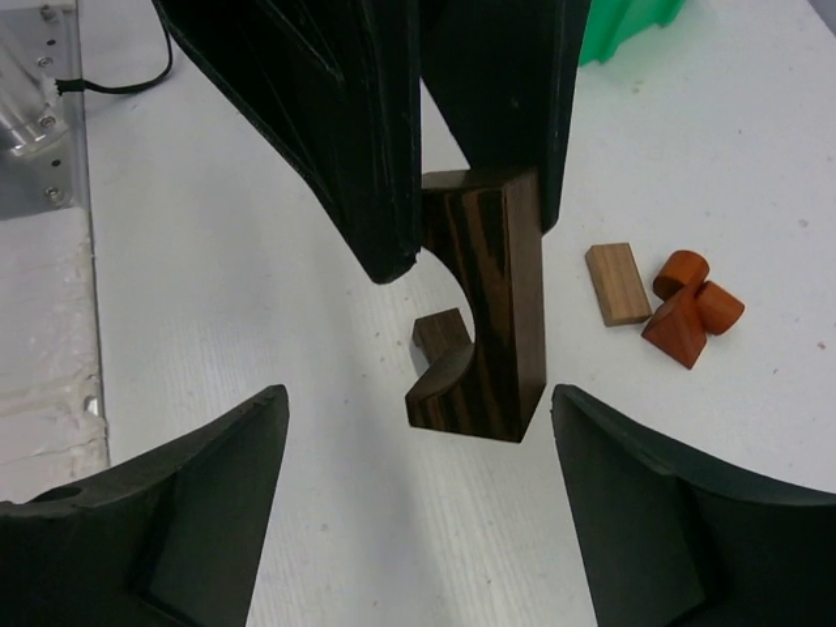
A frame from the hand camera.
<question>Reading the camera's view from left to right, is the gripper reached before the light wood plank at (617, 282)?</question>
<answer>yes</answer>
<question>Where would you grab the metal plate at (39, 118), its left or right side, to pull it in toward the middle of the image?</question>
<answer>right</answer>
<question>Someone directly in front of the camera, looking back at it, wants to face the light wood plank at (617, 282). Should they turn left or right?</question>
<answer>left</answer>
